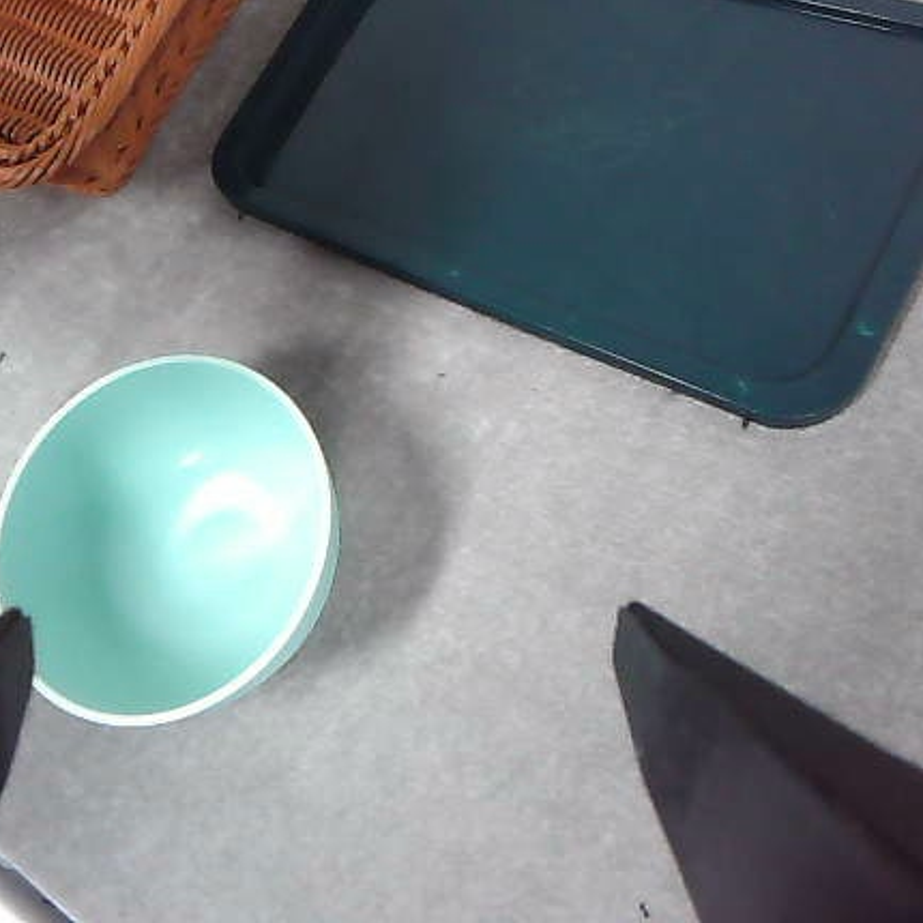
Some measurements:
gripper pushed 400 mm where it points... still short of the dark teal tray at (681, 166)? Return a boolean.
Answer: False
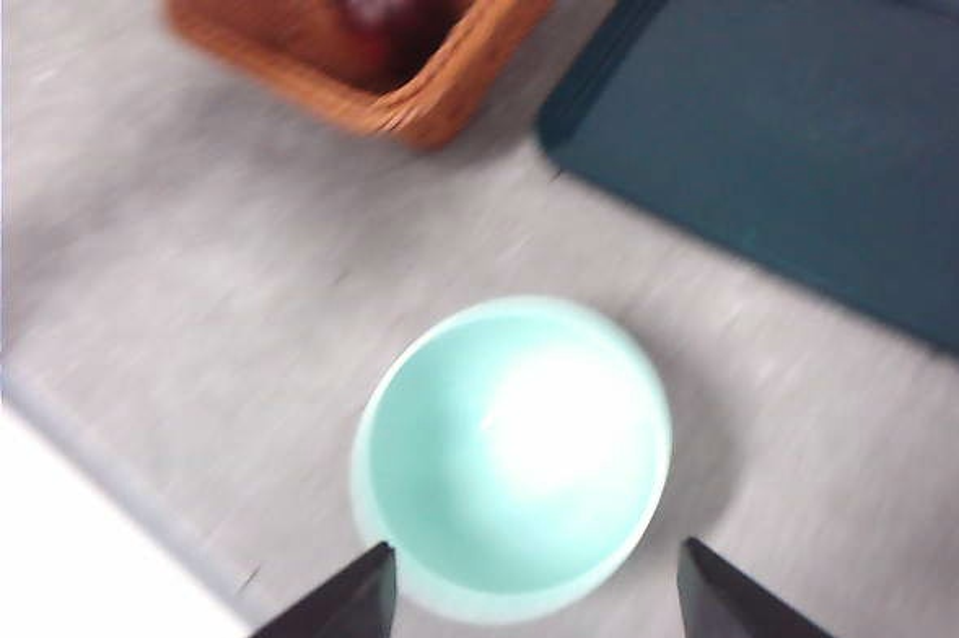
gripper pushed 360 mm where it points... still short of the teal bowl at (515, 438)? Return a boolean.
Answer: False
